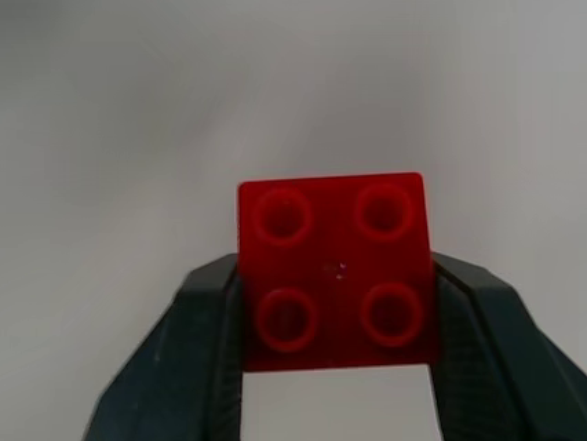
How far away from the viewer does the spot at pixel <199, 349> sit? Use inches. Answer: It's 2.6 inches away.
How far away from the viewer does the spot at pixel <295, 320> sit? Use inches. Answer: It's 3.3 inches away.
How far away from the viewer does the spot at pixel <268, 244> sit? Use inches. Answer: It's 3.4 inches away.
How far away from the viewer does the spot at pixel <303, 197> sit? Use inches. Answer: It's 3.5 inches away.
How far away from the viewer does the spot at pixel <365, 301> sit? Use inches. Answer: It's 3.3 inches away.
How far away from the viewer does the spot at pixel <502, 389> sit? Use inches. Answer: It's 2.4 inches away.
